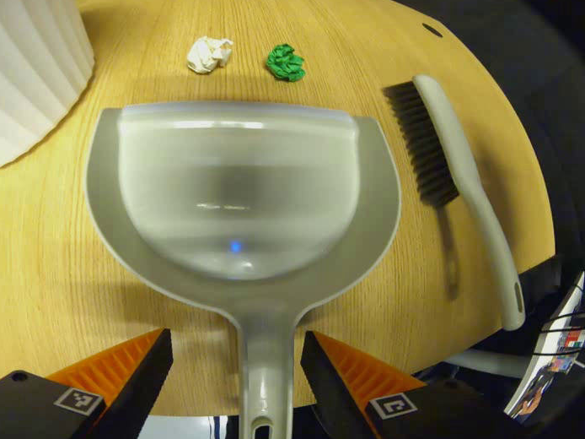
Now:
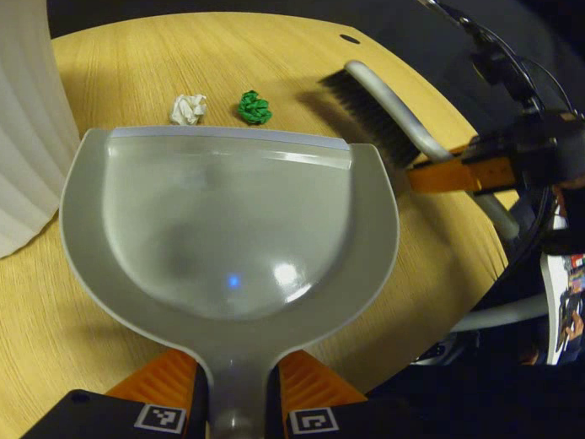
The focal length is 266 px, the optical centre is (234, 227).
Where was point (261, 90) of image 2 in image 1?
[301, 49]
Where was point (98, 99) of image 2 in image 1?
[130, 32]
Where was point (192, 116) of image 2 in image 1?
[209, 59]
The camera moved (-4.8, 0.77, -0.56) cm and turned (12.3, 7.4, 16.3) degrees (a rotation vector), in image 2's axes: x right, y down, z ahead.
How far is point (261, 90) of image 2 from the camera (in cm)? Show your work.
Same point in image 1: (301, 49)
Lens distortion: too large to triangulate
Estimated depth ≈ 27.6 cm
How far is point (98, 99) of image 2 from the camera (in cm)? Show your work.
Same point in image 1: (130, 32)
Lens distortion: too large to triangulate
Estimated depth ≈ 23.6 cm
